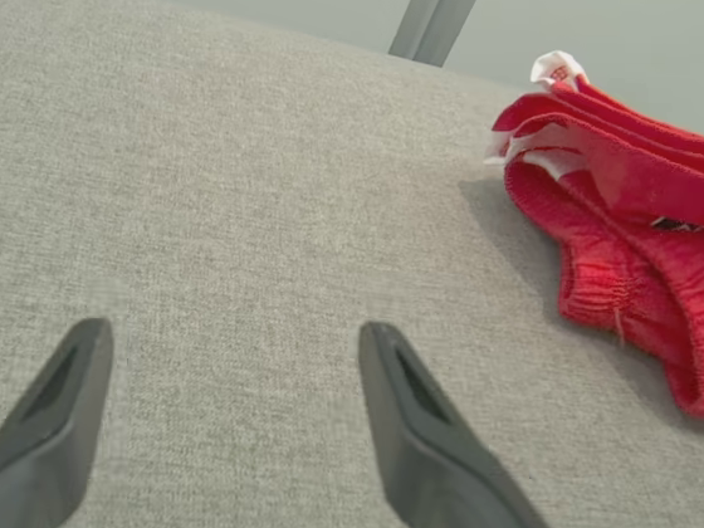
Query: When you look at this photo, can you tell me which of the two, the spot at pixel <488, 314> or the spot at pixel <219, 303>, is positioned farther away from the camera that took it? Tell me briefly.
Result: The spot at pixel <488, 314> is farther.
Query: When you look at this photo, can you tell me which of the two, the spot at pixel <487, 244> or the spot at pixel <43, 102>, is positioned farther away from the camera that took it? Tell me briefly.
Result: The spot at pixel <487, 244> is farther.
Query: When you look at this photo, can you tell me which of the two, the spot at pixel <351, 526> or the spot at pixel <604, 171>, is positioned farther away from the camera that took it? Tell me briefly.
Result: The spot at pixel <604, 171> is farther.
